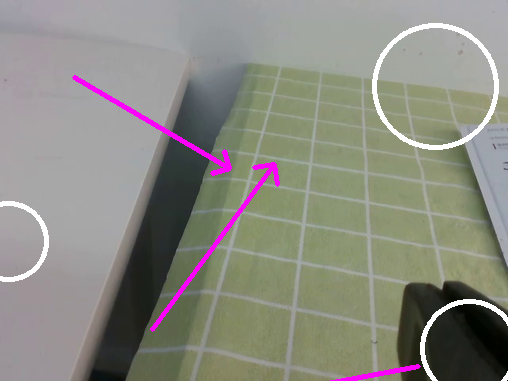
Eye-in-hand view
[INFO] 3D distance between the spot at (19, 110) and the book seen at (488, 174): 423 millimetres
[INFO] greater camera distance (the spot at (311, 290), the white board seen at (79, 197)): the white board seen at (79, 197)
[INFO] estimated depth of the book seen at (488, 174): 410 millimetres
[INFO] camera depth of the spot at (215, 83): 575 millimetres
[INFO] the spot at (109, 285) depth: 313 millimetres
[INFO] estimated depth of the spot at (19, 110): 449 millimetres
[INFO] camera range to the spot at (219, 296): 280 millimetres
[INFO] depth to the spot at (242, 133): 432 millimetres
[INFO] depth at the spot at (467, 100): 532 millimetres
